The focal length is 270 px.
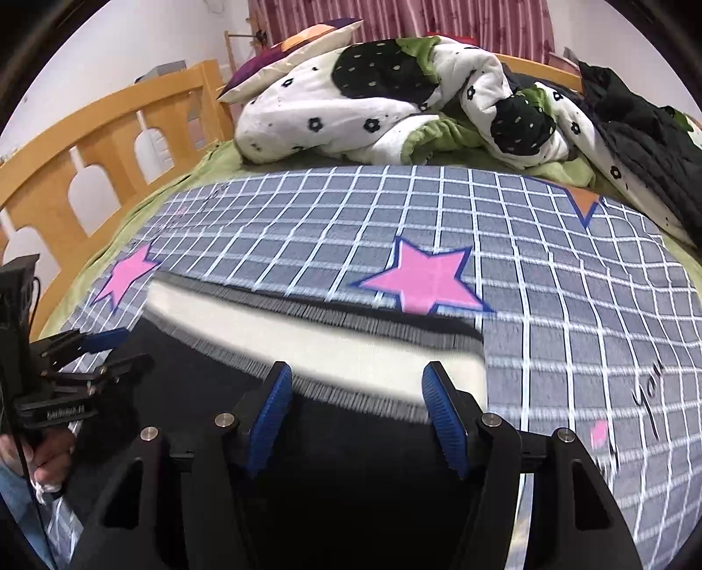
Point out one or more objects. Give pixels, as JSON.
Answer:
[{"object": "wooden bed rail", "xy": [101, 145]}, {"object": "pillow", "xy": [299, 48]}]

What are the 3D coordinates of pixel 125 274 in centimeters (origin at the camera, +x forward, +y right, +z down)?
(33.9, -40.1, -4.1)

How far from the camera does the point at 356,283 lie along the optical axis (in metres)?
0.248

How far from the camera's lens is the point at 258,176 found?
1.445 ft

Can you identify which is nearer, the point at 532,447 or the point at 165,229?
the point at 532,447

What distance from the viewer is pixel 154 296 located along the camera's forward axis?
20.8 centimetres

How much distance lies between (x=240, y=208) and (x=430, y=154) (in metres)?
0.329

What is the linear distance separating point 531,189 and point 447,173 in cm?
13.2

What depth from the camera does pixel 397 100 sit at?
353 mm

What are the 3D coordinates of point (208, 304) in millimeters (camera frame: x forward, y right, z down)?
(179, -110, 5)

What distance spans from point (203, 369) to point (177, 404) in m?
0.032

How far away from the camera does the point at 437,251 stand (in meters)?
0.261

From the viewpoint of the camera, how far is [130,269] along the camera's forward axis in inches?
13.59

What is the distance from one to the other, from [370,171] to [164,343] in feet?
1.180

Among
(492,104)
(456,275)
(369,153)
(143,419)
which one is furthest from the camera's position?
(369,153)

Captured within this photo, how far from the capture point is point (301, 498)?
0.303 ft

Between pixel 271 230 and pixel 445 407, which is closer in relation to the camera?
pixel 445 407

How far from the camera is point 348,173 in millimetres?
391
